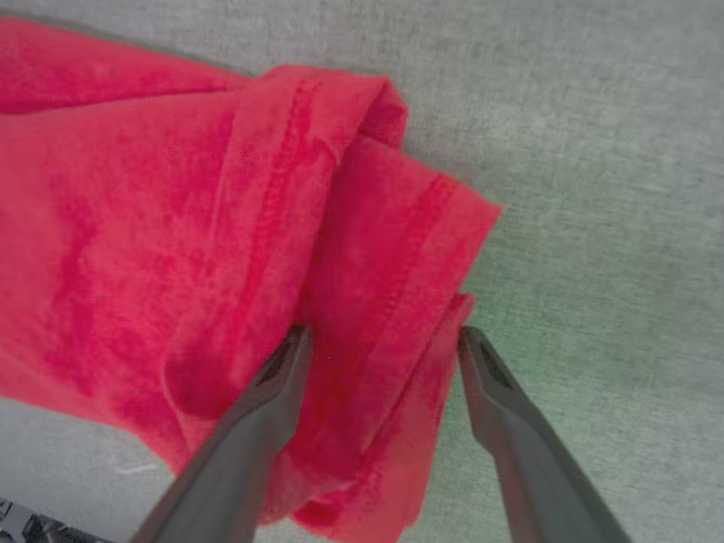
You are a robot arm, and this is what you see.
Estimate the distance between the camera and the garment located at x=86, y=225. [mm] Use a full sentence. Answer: The photo places the garment located at x=86, y=225 at a depth of 116 mm.
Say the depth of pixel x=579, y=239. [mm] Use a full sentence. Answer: Pixel x=579, y=239 is at a depth of 104 mm.
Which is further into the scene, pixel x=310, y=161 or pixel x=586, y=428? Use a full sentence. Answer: From the camera's viewpoint, the farther of pixel x=310, y=161 and pixel x=586, y=428 is pixel x=586, y=428.
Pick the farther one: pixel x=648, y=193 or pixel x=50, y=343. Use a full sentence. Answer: From the camera's viewpoint, the farther of pixel x=648, y=193 and pixel x=50, y=343 is pixel x=50, y=343.
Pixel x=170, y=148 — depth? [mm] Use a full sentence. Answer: The estimated depth of pixel x=170, y=148 from the camera is 105 mm.
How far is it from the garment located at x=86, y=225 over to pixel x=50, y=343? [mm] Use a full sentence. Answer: The real-world distance between the garment located at x=86, y=225 and pixel x=50, y=343 is approximately 43 mm.
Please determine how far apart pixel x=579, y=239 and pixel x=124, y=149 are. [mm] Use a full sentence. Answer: The direct distance between pixel x=579, y=239 and pixel x=124, y=149 works out to 133 mm.
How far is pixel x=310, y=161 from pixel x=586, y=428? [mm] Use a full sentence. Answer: Pixel x=586, y=428 lies at a distance from pixel x=310, y=161 of about 115 mm.
